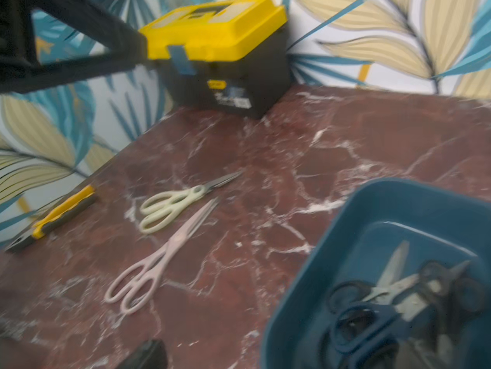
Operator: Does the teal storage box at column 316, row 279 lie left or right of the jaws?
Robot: right
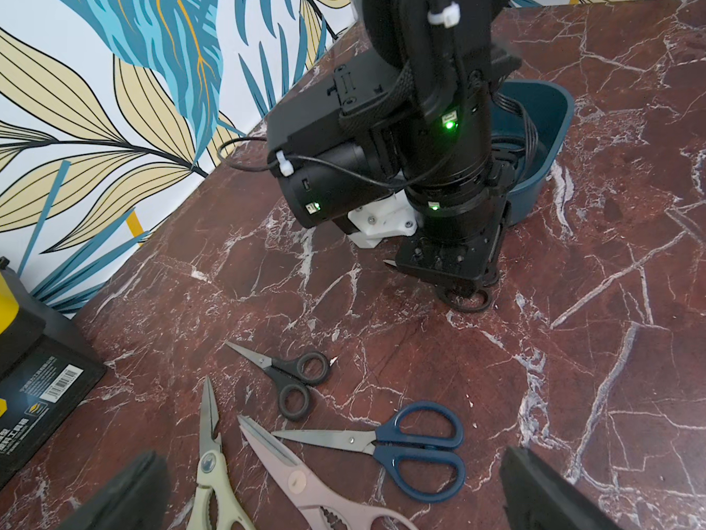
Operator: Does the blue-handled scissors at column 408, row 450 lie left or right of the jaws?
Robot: right
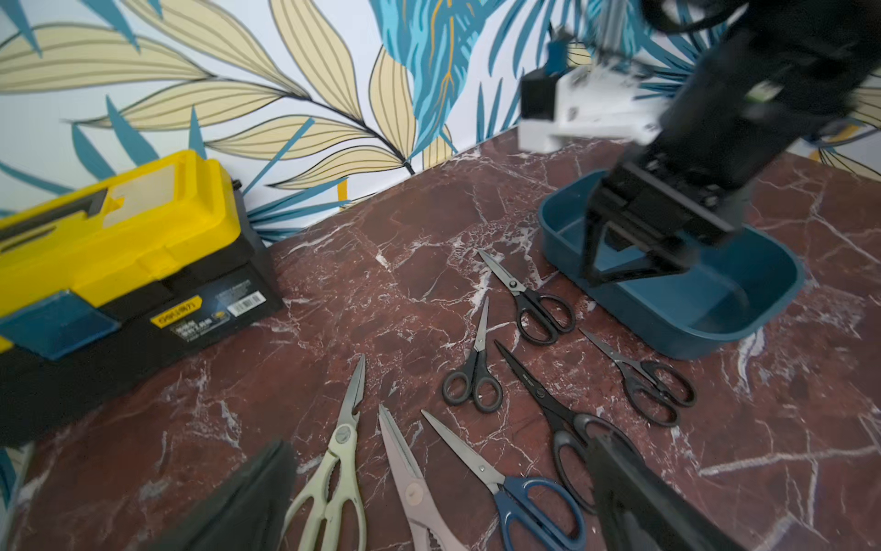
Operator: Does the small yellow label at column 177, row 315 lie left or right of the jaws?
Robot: left
